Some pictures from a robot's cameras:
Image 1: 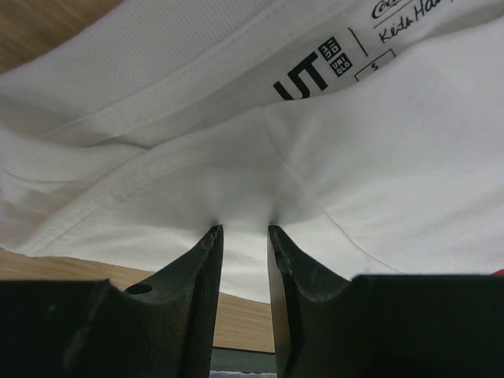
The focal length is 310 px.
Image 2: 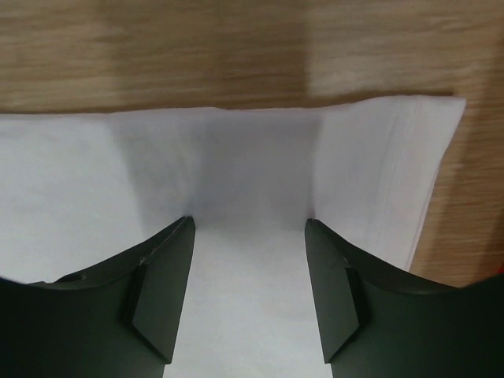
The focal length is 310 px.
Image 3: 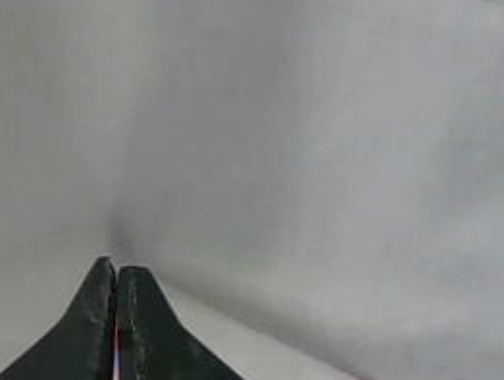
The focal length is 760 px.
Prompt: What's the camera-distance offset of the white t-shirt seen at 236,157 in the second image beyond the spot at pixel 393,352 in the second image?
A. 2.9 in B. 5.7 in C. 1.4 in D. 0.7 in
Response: A

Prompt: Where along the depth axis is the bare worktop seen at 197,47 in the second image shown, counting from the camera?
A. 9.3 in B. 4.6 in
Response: B

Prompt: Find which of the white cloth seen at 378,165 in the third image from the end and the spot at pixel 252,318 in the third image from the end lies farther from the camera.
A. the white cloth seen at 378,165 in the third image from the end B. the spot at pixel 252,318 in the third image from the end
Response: B

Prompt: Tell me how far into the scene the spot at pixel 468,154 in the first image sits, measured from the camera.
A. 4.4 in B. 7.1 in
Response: A

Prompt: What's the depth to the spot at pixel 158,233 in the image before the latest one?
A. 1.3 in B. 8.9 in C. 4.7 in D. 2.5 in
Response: C

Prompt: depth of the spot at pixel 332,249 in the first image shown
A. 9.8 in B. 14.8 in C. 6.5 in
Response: C

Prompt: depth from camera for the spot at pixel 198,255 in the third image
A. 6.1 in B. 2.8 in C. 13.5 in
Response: A

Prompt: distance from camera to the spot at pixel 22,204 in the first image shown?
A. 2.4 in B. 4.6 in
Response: B

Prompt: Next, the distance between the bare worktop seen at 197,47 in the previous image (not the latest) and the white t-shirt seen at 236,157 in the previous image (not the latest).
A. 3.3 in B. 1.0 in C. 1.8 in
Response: C

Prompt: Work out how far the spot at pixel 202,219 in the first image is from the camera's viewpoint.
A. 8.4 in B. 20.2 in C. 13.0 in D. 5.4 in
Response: D

